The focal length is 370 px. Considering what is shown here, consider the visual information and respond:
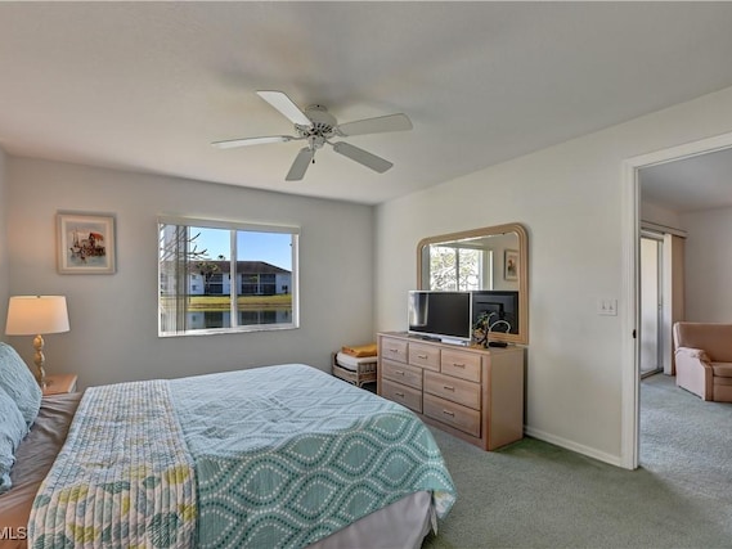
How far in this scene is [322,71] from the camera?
1922mm

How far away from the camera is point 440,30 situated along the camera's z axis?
5.42ft

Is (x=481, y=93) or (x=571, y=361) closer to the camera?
(x=481, y=93)

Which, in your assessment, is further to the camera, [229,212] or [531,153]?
[229,212]

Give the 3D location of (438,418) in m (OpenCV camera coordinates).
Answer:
(0.65, 1.31, 3.39)

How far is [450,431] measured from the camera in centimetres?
325

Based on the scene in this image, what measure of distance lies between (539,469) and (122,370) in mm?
3695

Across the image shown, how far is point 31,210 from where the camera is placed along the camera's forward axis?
310cm

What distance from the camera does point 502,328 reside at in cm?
347

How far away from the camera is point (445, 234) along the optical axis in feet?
13.3

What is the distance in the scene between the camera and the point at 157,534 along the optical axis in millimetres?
1201

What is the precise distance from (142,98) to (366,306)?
3.57 metres

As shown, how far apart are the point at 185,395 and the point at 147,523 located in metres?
1.11

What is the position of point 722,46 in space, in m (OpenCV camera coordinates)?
(1.71, -1.09, 1.84)

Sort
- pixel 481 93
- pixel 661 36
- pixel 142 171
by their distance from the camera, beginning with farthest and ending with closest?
pixel 142 171 → pixel 481 93 → pixel 661 36

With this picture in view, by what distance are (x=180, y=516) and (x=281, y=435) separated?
48cm

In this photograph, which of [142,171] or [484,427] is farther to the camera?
[142,171]

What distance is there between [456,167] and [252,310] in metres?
2.73

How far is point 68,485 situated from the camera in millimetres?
1189

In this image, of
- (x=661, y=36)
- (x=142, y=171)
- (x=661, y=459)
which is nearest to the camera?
(x=661, y=36)

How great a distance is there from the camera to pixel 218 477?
4.46 ft

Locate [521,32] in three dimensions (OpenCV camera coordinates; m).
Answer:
(0.70, -1.09, 1.69)

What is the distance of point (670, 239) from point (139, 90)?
6.65 metres
